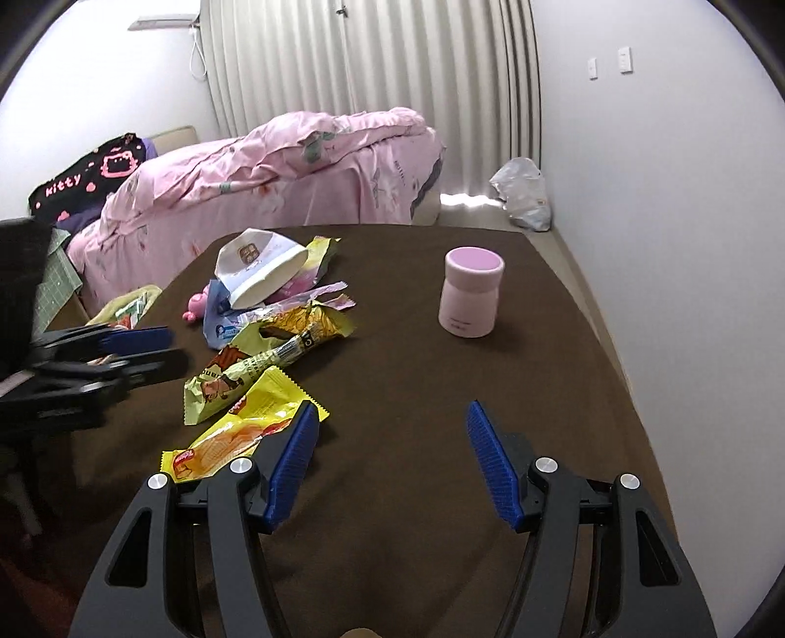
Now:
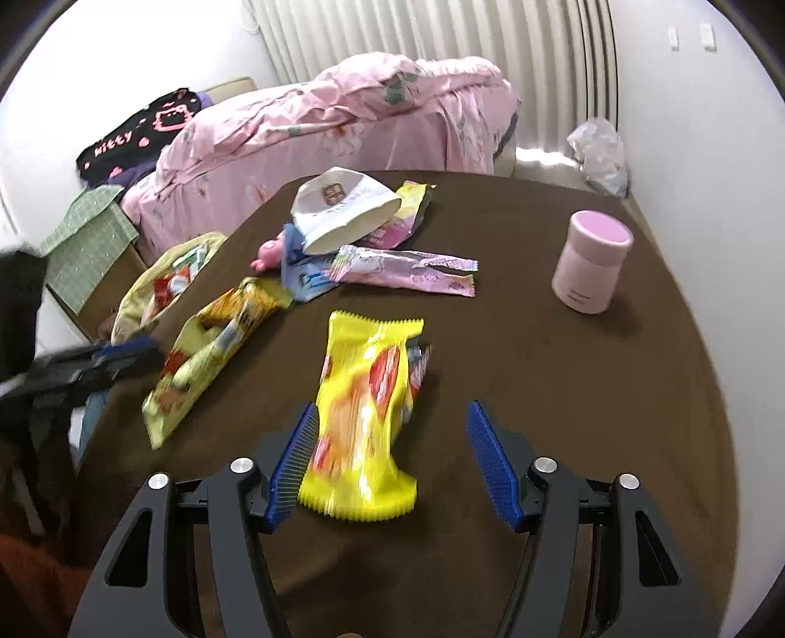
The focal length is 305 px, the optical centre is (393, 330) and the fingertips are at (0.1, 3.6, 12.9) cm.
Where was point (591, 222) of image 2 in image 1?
[464, 255]
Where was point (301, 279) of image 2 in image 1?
[217, 329]
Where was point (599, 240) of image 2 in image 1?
[467, 271]
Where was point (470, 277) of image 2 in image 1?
[347, 315]
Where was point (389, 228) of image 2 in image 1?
[296, 280]
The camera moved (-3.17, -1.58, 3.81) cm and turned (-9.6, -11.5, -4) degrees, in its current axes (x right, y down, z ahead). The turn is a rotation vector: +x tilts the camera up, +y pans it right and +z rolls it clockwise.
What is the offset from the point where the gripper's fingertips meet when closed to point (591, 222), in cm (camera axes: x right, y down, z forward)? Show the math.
Same point in image 1: (464, 255)
Lens distortion: too large to triangulate
Depth: about 17.5 cm
Right of the camera: about 14.3 cm
Down from the camera: about -7.8 cm
From the fingertips = (right, down, depth) - fingertips = (14.3, -7.8, 17.5) - (0.1, 3.6, 12.9) = (14.2, -11.4, 4.6) cm
If I closed now, would that point be between the fingertips? no
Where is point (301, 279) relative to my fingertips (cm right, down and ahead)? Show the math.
Same point in image 1: (217, 329)
Lens distortion: too large to triangulate
Depth: about 24.3 cm
Right of the camera: about -7.6 cm
Down from the camera: about -4.3 cm
From the fingertips = (right, down, depth) - fingertips = (-7.6, -4.3, 24.3) - (0.1, 3.6, 12.9) = (-7.7, -7.9, 11.4) cm
If I closed now, would that point be between the fingertips? no
